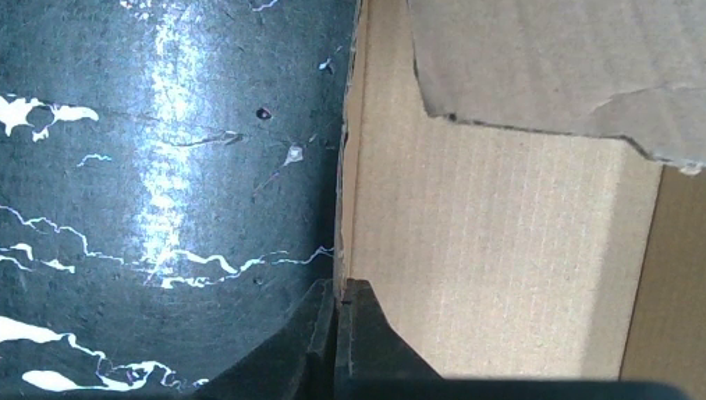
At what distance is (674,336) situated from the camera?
0.161 meters

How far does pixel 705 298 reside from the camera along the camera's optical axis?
5.95 inches

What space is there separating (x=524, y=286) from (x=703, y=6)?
9.5 cm

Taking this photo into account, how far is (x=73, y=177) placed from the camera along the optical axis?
165 mm

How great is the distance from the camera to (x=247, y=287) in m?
0.175

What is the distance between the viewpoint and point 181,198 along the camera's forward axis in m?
0.168

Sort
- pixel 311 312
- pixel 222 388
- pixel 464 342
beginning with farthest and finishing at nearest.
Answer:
pixel 464 342, pixel 311 312, pixel 222 388

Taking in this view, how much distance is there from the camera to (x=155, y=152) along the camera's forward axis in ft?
0.540

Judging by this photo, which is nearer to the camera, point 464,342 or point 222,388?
point 222,388

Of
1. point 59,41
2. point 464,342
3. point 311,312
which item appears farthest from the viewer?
point 464,342

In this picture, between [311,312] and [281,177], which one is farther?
[281,177]

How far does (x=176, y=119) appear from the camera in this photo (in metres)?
0.163

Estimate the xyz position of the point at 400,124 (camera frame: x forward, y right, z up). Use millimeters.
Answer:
(164, 13, 20)

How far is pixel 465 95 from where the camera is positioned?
3.35 inches

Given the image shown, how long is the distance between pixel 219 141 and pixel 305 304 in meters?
0.062

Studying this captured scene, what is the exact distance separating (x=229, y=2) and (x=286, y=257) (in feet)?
0.229

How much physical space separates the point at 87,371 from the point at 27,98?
8.0cm

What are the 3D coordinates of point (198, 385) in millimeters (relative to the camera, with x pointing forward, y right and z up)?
(182, -47, -56)

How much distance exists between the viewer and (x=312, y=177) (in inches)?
6.62

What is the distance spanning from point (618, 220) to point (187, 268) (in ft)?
0.410

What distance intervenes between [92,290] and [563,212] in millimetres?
136

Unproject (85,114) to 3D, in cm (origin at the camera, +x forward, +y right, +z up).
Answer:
(16.1, -7.0, 2.2)

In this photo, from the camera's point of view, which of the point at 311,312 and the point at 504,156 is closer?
the point at 311,312
